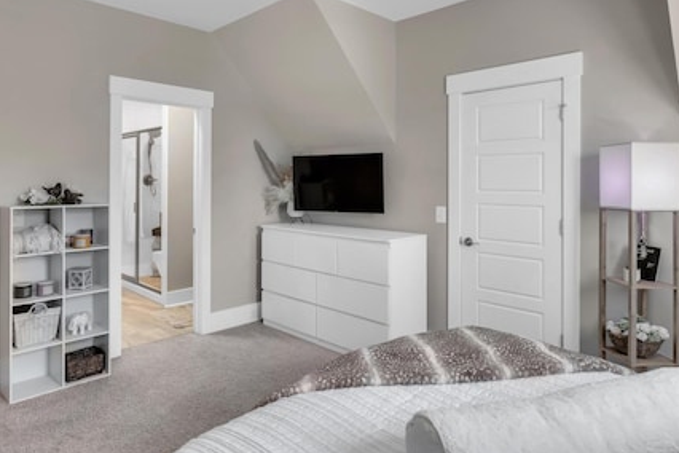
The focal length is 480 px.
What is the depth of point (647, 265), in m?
2.643
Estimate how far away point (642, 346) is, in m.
2.520
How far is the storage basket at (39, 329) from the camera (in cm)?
302.5
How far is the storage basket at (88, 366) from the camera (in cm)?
316.2
